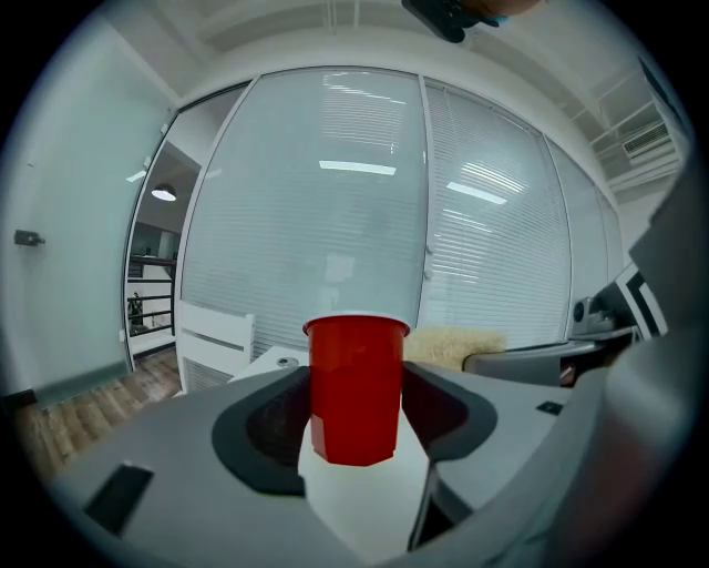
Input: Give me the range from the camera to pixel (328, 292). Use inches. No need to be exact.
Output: About 23 in.
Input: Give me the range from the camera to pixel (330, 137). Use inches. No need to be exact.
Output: About 23 in.
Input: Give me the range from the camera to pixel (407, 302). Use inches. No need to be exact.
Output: About 23 in.
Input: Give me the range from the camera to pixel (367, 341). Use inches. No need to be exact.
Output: About 4 in.
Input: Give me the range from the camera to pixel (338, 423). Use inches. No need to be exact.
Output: About 3 in.
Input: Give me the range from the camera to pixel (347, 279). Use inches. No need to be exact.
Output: About 23 in.
